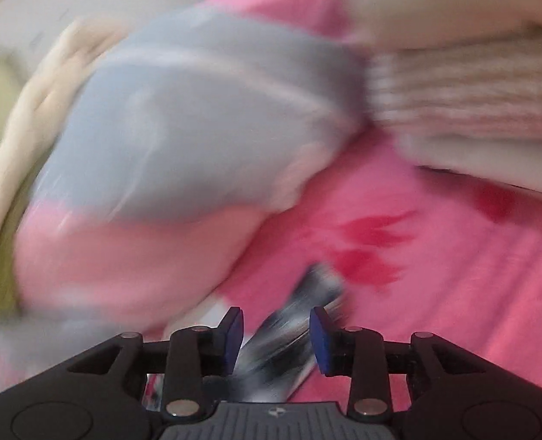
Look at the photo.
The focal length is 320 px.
Distance between pixel (491, 77) and pixel (166, 213) please
a) 48.7 cm
b) 26.5 cm

b) 26.5 cm

How far is pixel (271, 223) from where the picture was taken?
a) 70.9 cm
b) 36.4 cm
c) 18.7 cm

b) 36.4 cm

What depth would a depth sensor at the camera report for pixel (444, 188)?
a) 26.9 cm
b) 14.2 cm

a) 26.9 cm

How much distance separates the camera from pixel (80, 88)?
a) 29.5 cm
b) 15.1 cm
c) 112.7 cm
d) 57.6 cm

a) 29.5 cm

Need depth of pixel (491, 77) from the camera.
a) 12.4 cm
b) 4.5 cm
c) 7.5 cm

a) 12.4 cm

depth from camera for pixel (204, 252)
a) 20.6 cm
b) 31.8 cm
c) 49.2 cm
d) 13.3 cm

b) 31.8 cm

If you measured straight from pixel (80, 88) to pixel (31, 341) with a ruler, what would you get?
a) 29.2 cm
b) 113.3 cm
c) 57.5 cm

a) 29.2 cm

